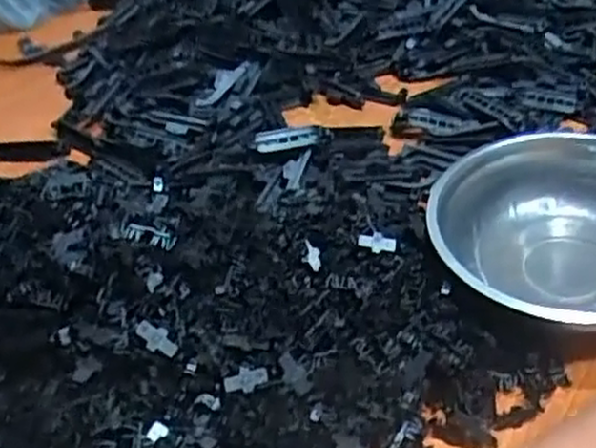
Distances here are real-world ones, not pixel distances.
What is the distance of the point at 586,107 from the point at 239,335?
16.82 inches

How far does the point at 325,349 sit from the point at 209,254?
0.103 m

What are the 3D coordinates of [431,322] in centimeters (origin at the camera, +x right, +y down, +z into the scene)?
(8.8, 6.5, 48.6)

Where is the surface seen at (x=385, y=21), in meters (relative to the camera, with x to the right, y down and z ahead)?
(0.098, -0.226, 0.809)

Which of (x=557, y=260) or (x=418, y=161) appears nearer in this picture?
(x=557, y=260)

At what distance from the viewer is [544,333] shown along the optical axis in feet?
1.602

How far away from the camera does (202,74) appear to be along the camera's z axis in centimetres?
77.9

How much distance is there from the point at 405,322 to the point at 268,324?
0.089 meters

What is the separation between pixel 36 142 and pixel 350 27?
34.1 centimetres

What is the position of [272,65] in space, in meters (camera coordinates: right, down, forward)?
(-0.027, -0.168, 0.786)

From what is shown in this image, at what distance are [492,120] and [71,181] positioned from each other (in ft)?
1.245

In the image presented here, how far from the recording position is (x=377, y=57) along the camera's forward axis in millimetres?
804

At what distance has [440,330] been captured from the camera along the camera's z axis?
48.1cm

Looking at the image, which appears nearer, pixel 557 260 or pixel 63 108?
pixel 557 260

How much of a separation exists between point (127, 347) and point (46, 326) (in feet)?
0.167

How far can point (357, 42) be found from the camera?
80.1 cm

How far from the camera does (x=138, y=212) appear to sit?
0.538 m

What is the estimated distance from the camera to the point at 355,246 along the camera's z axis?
521 mm

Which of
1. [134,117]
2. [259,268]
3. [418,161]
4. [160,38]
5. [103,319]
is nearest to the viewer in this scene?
[103,319]

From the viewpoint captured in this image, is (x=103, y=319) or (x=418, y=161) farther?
(x=418, y=161)

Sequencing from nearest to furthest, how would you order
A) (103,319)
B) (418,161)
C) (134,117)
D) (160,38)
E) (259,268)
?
1. (103,319)
2. (259,268)
3. (418,161)
4. (134,117)
5. (160,38)

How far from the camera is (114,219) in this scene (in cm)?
50.1

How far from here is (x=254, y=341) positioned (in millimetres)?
475
